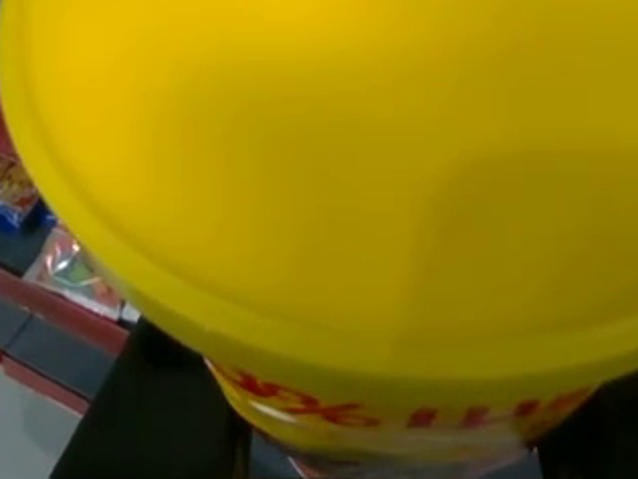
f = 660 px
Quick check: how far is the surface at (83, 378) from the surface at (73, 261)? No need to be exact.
435 millimetres
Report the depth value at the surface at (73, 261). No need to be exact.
765 millimetres
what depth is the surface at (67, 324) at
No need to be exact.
775 millimetres
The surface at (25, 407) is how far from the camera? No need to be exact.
1203 millimetres
